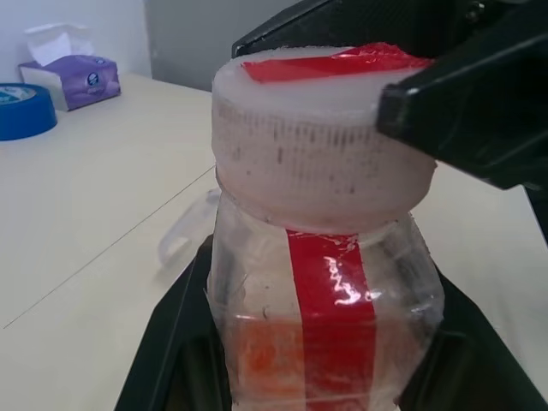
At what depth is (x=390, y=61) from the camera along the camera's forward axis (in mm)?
64

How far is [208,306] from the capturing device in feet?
0.21

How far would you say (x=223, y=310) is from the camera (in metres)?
0.06

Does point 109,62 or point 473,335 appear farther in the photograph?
point 109,62

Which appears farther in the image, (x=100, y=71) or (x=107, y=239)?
(x=100, y=71)

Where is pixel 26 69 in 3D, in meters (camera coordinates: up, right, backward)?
(0.223, -0.402, -0.537)

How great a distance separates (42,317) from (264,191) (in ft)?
0.84

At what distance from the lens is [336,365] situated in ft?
0.19

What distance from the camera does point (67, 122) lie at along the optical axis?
51.6 cm

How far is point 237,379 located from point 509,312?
0.29 meters

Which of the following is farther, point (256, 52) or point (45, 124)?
point (45, 124)

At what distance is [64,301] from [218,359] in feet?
0.79

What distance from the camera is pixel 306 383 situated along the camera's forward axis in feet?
0.20

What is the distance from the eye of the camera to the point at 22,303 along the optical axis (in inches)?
9.58

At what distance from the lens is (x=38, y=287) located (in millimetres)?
256

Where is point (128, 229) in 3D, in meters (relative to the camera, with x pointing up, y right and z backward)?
(-0.021, -0.141, -0.321)

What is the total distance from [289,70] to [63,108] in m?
0.61

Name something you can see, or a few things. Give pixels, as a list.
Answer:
- red strip (330, 291)
